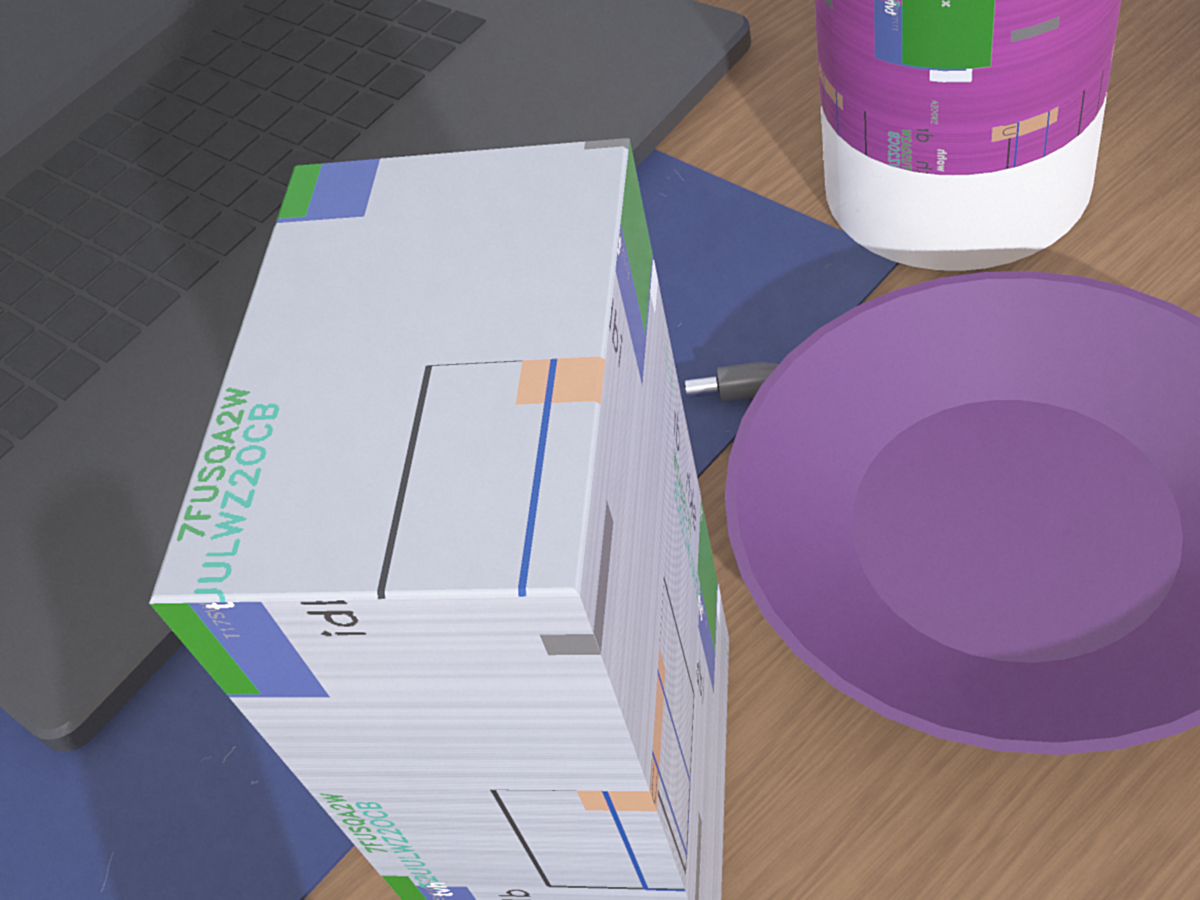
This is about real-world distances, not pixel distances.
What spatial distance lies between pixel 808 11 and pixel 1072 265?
0.17m

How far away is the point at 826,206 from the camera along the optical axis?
458mm

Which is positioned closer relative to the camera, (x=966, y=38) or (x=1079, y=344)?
(x=966, y=38)

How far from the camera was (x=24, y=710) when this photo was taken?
1.221 ft

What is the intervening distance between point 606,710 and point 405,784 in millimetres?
49

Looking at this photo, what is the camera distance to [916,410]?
39.2cm

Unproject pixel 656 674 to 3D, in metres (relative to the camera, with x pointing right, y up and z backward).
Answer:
(0.010, -0.039, -0.233)

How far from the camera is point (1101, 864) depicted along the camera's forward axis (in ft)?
1.02

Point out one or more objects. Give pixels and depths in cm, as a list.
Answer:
- plate (986, 510): 36.8 cm

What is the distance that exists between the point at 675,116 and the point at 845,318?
134mm

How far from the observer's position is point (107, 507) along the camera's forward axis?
0.41 m

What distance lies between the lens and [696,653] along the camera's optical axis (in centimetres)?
28.9

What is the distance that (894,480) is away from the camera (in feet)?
1.25

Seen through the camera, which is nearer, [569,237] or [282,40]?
[569,237]

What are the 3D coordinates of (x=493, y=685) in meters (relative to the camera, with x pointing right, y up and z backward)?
(-0.016, -0.034, -0.194)

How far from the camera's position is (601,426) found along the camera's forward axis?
191mm

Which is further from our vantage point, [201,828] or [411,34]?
[411,34]

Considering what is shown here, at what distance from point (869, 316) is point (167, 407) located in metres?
0.23
